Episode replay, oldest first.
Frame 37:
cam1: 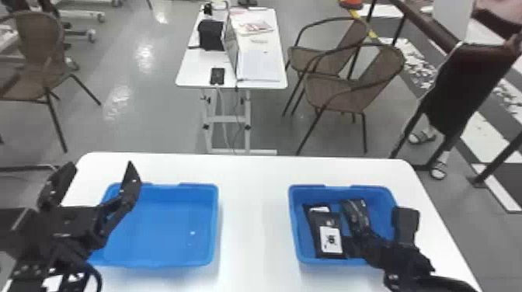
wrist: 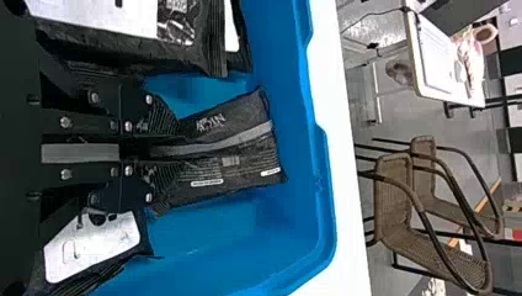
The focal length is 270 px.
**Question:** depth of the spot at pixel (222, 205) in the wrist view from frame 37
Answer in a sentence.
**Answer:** Along the camera's viewing axis, the spot at pixel (222, 205) in the wrist view from frame 37 is 9.8 in out.

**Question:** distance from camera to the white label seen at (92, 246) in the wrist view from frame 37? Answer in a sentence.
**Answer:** The range from the camera to the white label seen at (92, 246) in the wrist view from frame 37 is 5.7 in.

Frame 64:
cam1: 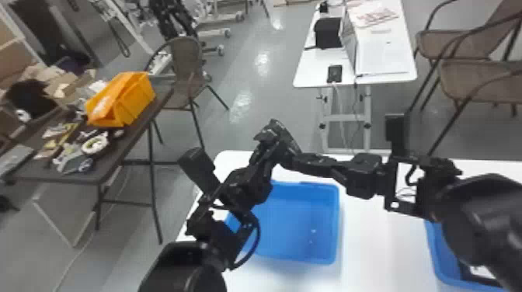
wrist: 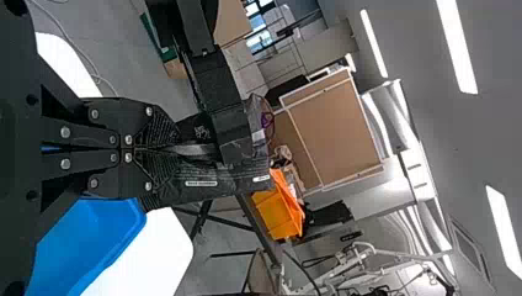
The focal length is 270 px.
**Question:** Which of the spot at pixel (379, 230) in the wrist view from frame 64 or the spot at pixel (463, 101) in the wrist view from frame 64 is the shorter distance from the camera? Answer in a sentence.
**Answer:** Comparing the spot at pixel (379, 230) in the wrist view from frame 64 and the spot at pixel (463, 101) in the wrist view from frame 64, the smaller distance from the camera belongs to the spot at pixel (463, 101) in the wrist view from frame 64.

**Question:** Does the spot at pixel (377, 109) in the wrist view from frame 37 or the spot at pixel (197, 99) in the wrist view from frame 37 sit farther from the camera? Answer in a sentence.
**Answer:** Measured from the camera, the farther of the spot at pixel (377, 109) in the wrist view from frame 37 and the spot at pixel (197, 99) in the wrist view from frame 37 is the spot at pixel (377, 109) in the wrist view from frame 37.

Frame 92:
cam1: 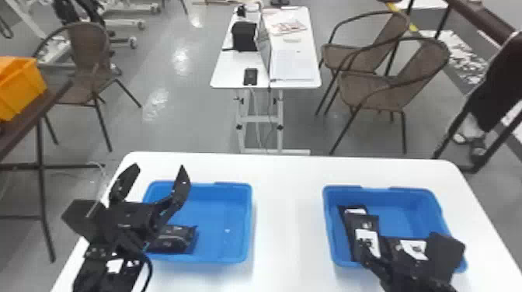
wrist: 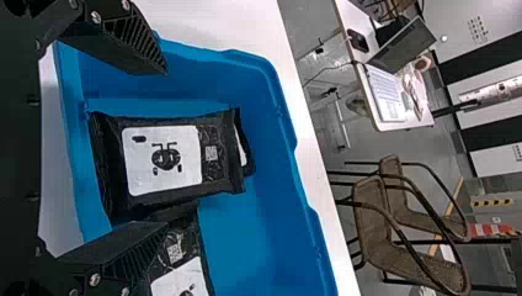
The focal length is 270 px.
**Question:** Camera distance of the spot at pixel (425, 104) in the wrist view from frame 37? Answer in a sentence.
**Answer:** The range from the camera to the spot at pixel (425, 104) in the wrist view from frame 37 is 119.9 in.

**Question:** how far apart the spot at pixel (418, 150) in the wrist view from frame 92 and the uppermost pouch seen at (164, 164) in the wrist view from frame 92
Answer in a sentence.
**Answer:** The uppermost pouch seen at (164, 164) in the wrist view from frame 92 lies at a distance from the spot at pixel (418, 150) in the wrist view from frame 92 of about 181.5 in.

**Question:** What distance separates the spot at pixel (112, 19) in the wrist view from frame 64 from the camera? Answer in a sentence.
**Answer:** From the lens, the spot at pixel (112, 19) in the wrist view from frame 64 is about 91.2 in away.

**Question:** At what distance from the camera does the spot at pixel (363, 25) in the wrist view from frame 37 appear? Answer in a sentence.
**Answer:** From where the picture was taken, the spot at pixel (363, 25) in the wrist view from frame 37 is about 84.6 in away.

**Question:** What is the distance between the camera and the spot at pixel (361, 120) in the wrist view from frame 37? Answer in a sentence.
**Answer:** The estimated depth of the spot at pixel (361, 120) in the wrist view from frame 37 from the camera is 79.1 in.

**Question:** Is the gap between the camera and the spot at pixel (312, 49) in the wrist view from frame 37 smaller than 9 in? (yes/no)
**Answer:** no

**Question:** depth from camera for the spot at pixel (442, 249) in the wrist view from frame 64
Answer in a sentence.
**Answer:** Relative to the camera, the spot at pixel (442, 249) in the wrist view from frame 64 sits at a depth of 187.4 in.

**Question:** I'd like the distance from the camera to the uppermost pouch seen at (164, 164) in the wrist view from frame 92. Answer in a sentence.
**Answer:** In camera coordinates, the uppermost pouch seen at (164, 164) in the wrist view from frame 92 has a depth of 9.2 in.

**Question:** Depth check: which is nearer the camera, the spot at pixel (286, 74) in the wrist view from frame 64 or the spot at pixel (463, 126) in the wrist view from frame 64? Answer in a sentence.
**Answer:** Of the spot at pixel (286, 74) in the wrist view from frame 64 and the spot at pixel (463, 126) in the wrist view from frame 64, the camera is closer to the spot at pixel (463, 126) in the wrist view from frame 64.

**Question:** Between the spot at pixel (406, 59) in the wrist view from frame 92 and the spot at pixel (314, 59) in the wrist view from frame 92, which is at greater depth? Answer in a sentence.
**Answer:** Between the spot at pixel (406, 59) in the wrist view from frame 92 and the spot at pixel (314, 59) in the wrist view from frame 92, the greater distance from the camera belongs to the spot at pixel (314, 59) in the wrist view from frame 92.

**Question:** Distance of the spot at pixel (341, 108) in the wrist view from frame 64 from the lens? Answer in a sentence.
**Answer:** The range from the camera to the spot at pixel (341, 108) in the wrist view from frame 64 is 133.1 in.

